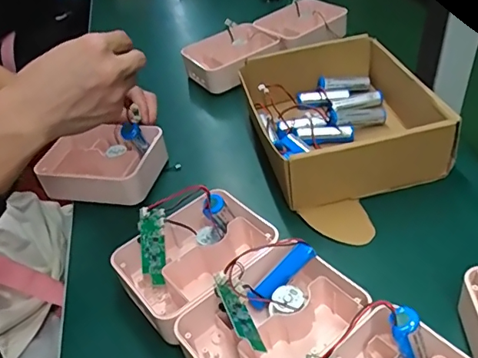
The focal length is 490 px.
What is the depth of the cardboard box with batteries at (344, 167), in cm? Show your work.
Endpoints: (239, 73), (376, 232)
True size ≈ 24.3 cm
Size in pixels = √((376 − 239)² + (232 − 73)²) = 210 px
Depth = focal length × true size / size in pixels = 490 × 24.3 / 210 = 56.7 cm
